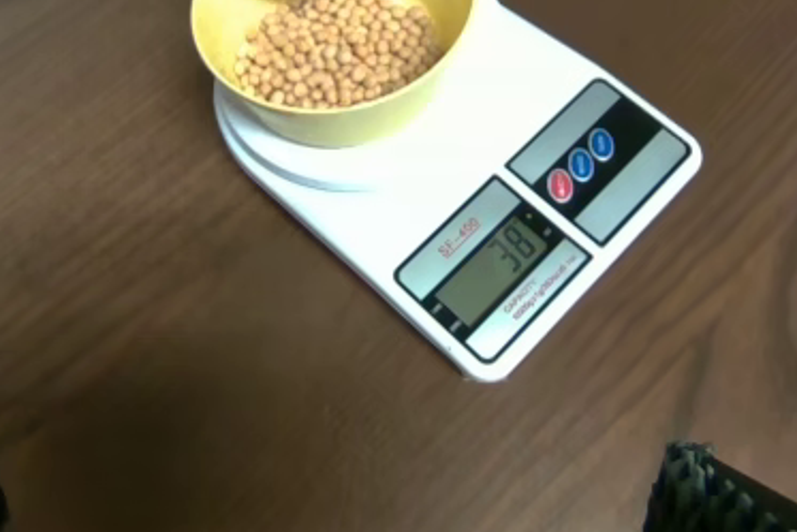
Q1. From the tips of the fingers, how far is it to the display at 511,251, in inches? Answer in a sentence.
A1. The display at 511,251 is located 8.6in from the end effector's fingertips.

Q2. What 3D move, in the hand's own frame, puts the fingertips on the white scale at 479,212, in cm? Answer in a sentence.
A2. Using the gripper's own axes, the move from the fingertips to the white scale at 479,212 is 6.6cm to the right, 4.7cm down and 20.9cm forward.

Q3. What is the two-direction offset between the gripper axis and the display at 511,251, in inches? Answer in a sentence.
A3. The sideways and vertical offset from the gripper's axis to the display at 511,251 is 3.1in to the right and 2.3in down.

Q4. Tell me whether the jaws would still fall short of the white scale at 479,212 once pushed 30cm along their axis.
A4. No

